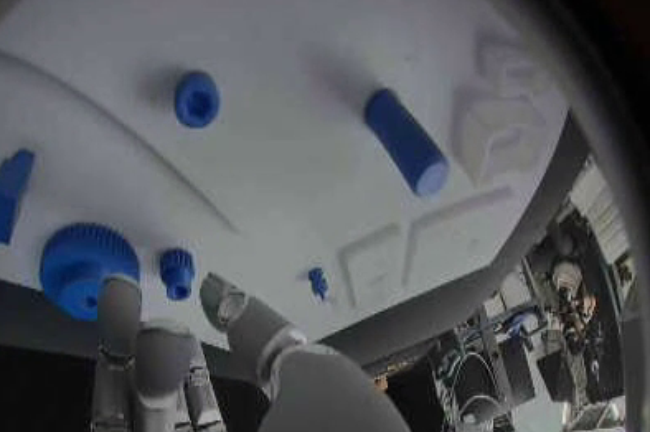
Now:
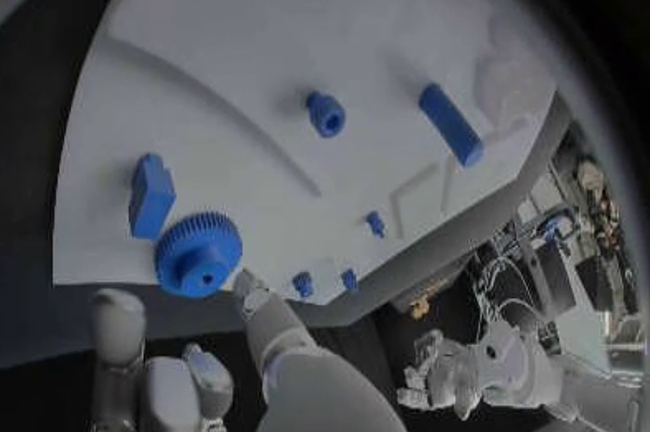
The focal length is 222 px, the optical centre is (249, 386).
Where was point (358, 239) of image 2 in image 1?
[300, 298]
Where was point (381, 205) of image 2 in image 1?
[327, 261]
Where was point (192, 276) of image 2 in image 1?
[73, 293]
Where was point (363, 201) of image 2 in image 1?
[302, 252]
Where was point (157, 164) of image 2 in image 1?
[25, 160]
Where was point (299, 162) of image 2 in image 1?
[205, 179]
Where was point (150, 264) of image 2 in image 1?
[42, 271]
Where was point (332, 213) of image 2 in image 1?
[261, 257]
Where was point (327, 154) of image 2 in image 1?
[243, 174]
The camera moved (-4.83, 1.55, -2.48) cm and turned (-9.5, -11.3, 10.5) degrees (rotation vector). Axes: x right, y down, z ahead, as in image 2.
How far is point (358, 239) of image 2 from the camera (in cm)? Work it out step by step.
Same point in image 1: (300, 298)
Lens distortion: too large to triangulate
Depth by eye ~ 20.6 cm
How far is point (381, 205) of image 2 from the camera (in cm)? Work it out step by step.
Same point in image 1: (327, 261)
Lens distortion: too large to triangulate
Depth by eye ~ 15.8 cm
